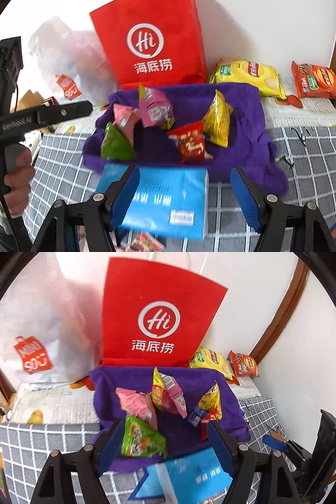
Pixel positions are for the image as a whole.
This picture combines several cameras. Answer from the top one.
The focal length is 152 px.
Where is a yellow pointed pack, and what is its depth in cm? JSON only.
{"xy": [218, 119], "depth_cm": 24.2}
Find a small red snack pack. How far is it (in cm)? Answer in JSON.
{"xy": [191, 143], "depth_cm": 21.7}
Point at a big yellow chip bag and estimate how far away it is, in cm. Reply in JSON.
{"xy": [251, 76], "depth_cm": 32.1}
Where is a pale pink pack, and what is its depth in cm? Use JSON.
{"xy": [123, 116], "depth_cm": 27.2}
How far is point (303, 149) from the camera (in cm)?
21.2
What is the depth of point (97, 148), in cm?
27.5
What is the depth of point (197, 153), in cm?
21.8
